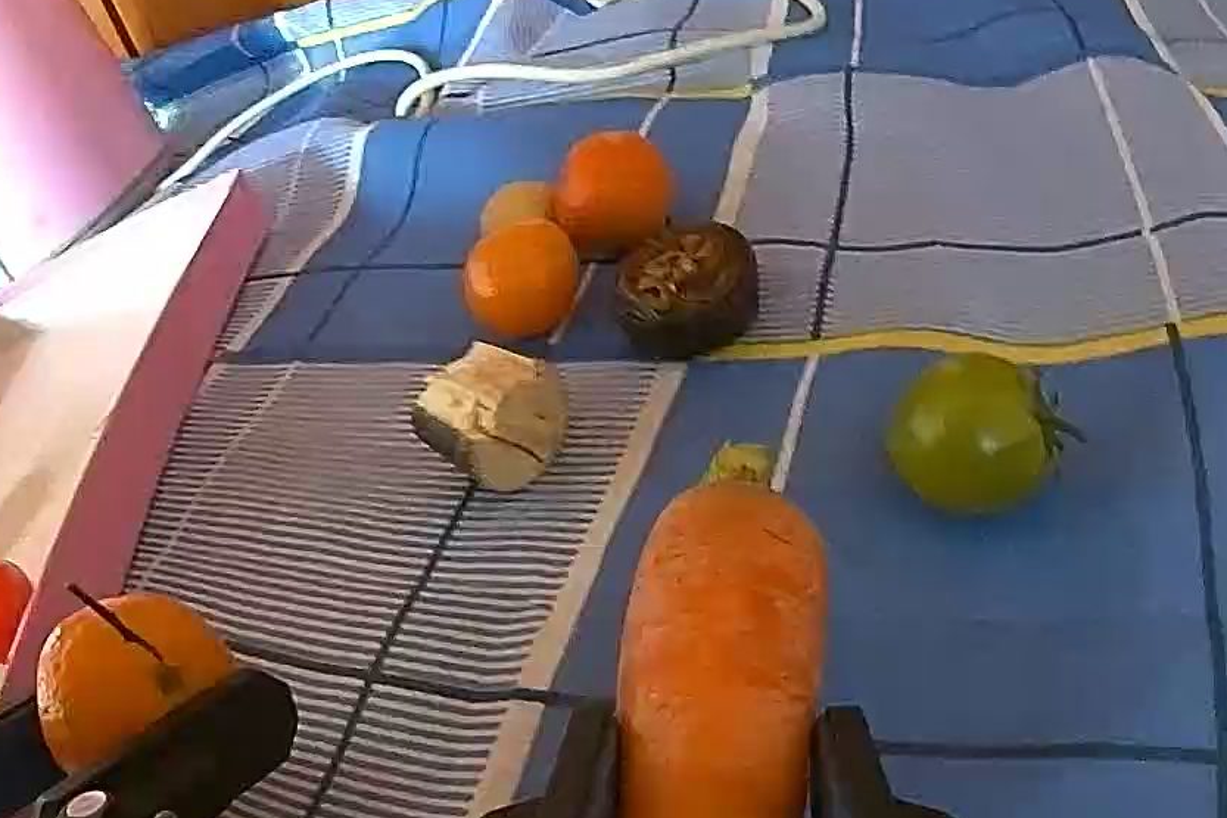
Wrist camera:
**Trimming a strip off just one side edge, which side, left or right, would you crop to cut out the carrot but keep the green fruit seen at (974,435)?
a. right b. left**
b

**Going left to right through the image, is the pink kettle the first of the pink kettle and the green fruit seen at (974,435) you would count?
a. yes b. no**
a

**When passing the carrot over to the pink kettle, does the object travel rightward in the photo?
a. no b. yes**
a

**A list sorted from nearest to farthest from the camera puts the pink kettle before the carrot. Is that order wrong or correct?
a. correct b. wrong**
b

